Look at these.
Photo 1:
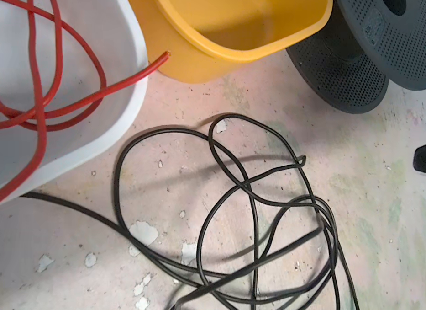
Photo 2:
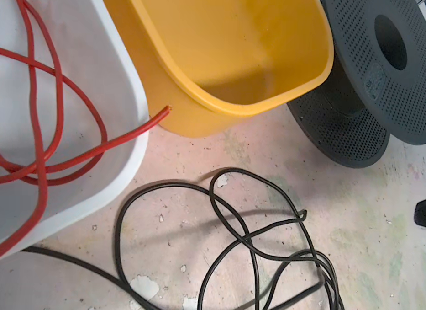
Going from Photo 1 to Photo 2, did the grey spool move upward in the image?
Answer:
no
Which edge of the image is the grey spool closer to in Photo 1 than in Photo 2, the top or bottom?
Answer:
top
